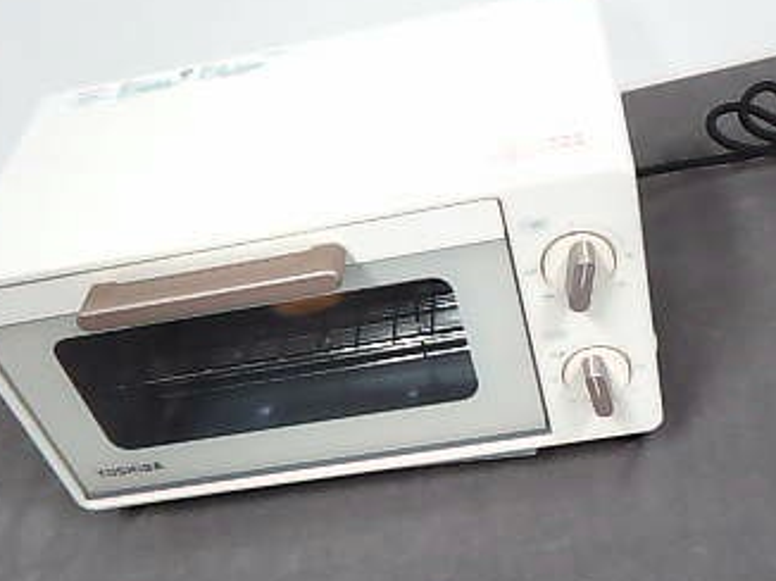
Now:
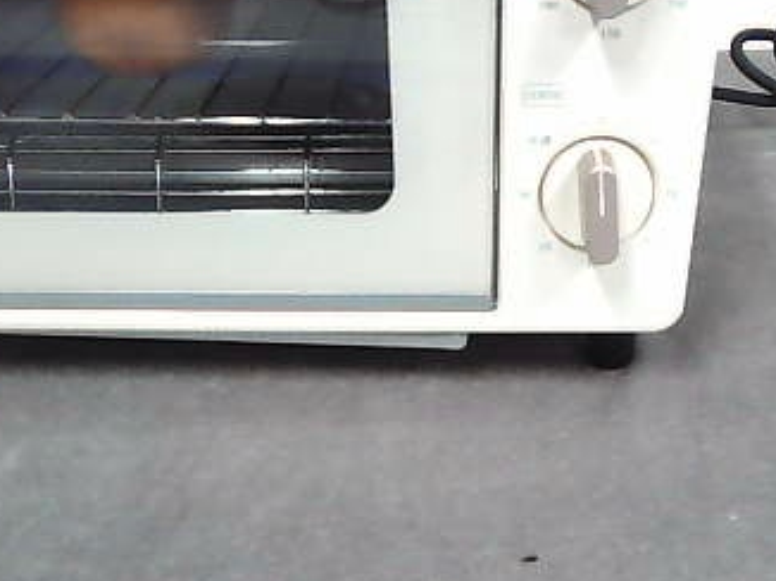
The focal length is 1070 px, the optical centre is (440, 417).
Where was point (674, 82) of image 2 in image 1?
[629, 317]
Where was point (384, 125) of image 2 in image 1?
[467, 357]
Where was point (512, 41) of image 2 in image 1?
[532, 314]
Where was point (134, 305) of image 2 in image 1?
[340, 461]
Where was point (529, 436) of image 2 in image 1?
[582, 505]
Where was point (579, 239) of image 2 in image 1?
[590, 401]
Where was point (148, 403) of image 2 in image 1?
[357, 511]
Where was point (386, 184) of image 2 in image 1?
[474, 384]
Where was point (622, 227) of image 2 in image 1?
[614, 393]
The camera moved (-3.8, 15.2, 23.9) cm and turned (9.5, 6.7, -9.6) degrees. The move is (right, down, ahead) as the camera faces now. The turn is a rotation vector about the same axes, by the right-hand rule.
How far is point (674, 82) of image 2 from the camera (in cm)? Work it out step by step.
In image 1: (629, 317)
Lens distortion: small
With the camera's turn undone = (629, 317) rotated by (-9.5, -6.7, 9.6) degrees = (501, 516)
Parallax in y = 516 - 82 = 434 px
Pixels from centre = 516 - 417 = 99 px
Depth = (focal length × move down - pixels from centre × move ahead) / parallax = (1070 × 15.2 - 99 × 23.9) / 434 = (16264 - 2366.1) / 434 = 13897.9 / 434 = 32.0 cm
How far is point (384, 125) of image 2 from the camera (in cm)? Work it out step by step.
In image 1: (467, 357)
Lens distortion: small
With the camera's turn undone = (467, 357) rotated by (-9.5, -6.7, 9.6) degrees = (336, 529)
Parallax in y = 529 - 125 = 404 px
Pixels from centre = 529 - 417 = 112 px
Depth = (focal length × move down - pixels from centre × move ahead) / parallax = (1070 × 15.2 - 112 × 23.9) / 404 = (16264 - 2676.8) / 404 = 13587.2 / 404 = 33.6 cm
